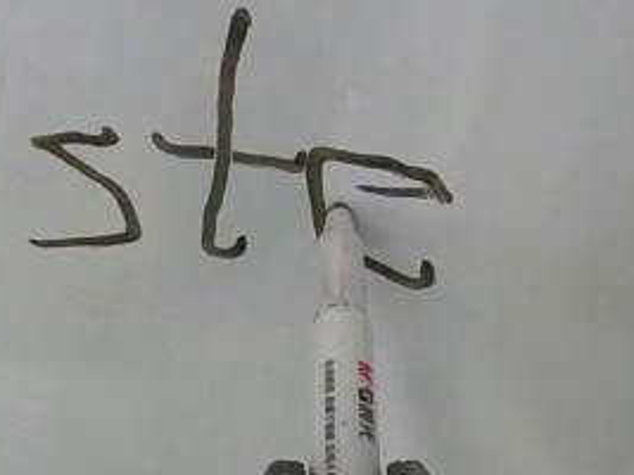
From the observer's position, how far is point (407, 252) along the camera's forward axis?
19.5cm

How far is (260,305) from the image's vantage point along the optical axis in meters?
0.205

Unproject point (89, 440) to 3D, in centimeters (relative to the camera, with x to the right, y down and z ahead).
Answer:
(-5.2, 4.6, 23.2)

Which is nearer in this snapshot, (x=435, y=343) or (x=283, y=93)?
(x=283, y=93)

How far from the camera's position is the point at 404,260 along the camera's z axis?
19.6 centimetres

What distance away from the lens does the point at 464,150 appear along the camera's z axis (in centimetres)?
18.2

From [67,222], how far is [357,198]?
0.180ft

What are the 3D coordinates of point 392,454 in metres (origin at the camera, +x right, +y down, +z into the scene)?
(0.017, 0.049, 0.226)

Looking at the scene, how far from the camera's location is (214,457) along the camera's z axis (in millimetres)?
233

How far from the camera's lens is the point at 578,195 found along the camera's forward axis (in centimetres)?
18.6

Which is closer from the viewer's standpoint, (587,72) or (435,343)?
(587,72)

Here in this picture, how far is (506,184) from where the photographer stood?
18.5 cm

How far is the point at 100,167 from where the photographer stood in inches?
7.44

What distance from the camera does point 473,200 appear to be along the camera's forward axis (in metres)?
0.187

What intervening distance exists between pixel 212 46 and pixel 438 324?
7.1cm

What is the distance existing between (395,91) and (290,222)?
33 millimetres

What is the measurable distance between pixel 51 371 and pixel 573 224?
0.113m

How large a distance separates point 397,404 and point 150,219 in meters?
0.066

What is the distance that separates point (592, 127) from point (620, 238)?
2.5 cm

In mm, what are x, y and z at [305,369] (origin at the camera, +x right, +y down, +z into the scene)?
(-2, 28, 214)
